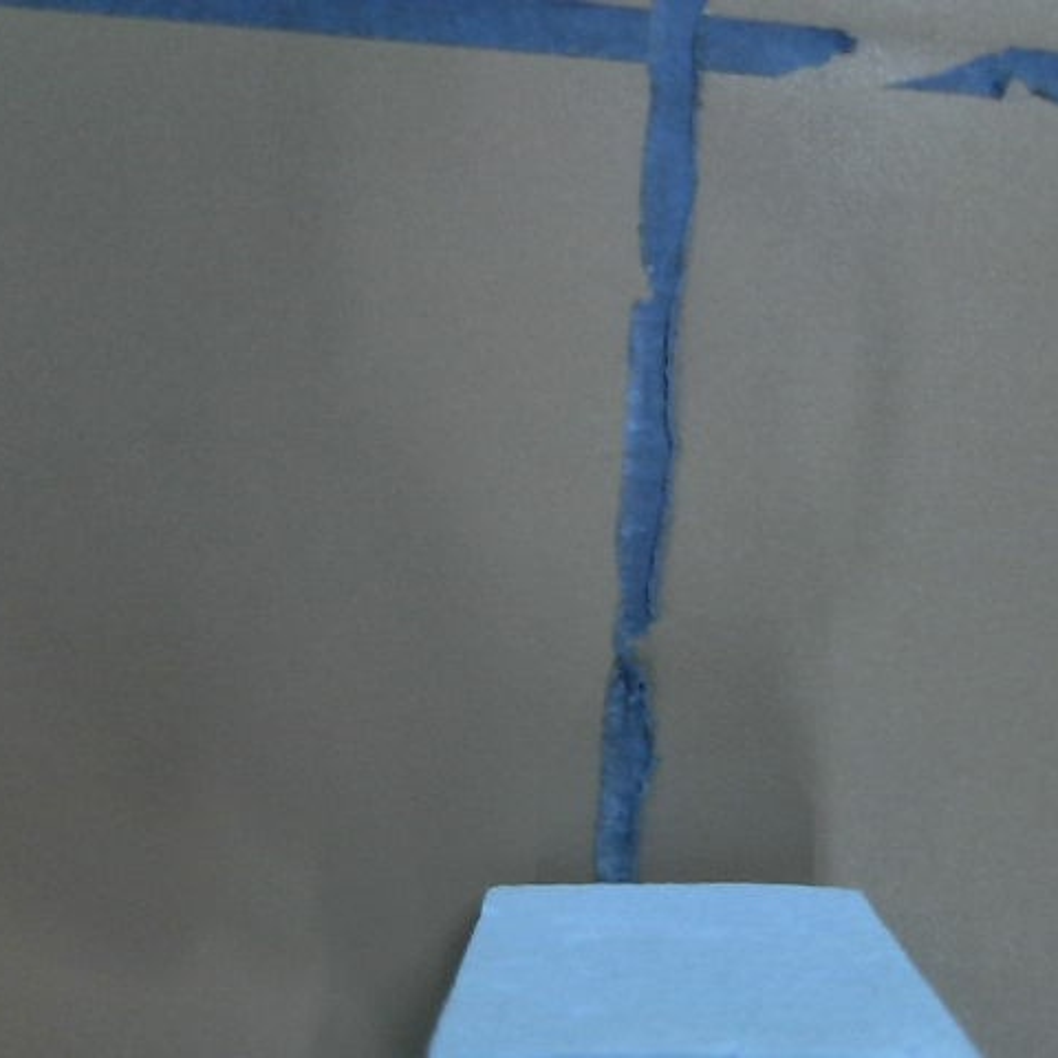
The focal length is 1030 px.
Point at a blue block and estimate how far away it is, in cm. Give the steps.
Location: (576, 970)
Opposite edges: (461, 970), (915, 970)
Size in pixels = 915 - 461 = 454 px
Real size ~ 6.1 cm
Distance = focal length * real size / size in pixels = 1030 * 6.1 / 454 = 13.8 cm
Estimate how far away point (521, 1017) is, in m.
0.123
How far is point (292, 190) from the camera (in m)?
0.176
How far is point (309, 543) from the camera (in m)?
0.174
